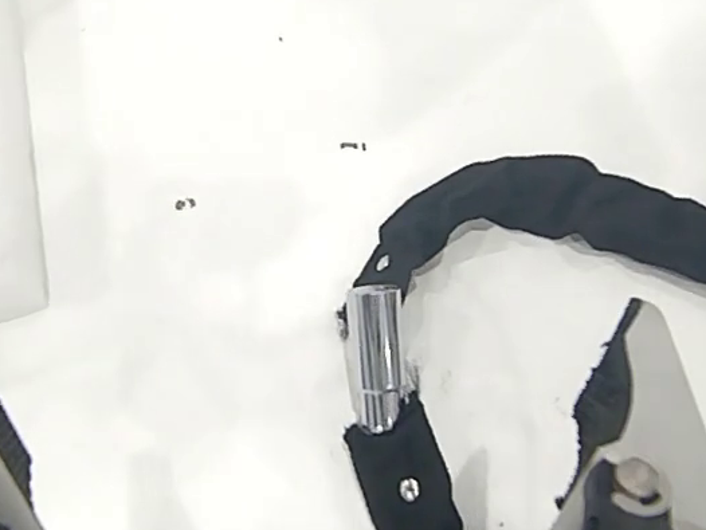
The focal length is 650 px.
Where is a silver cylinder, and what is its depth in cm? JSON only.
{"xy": [377, 376], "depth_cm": 21.5}
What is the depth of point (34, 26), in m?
0.356
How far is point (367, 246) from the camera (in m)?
0.271
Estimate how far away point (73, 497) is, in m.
0.239
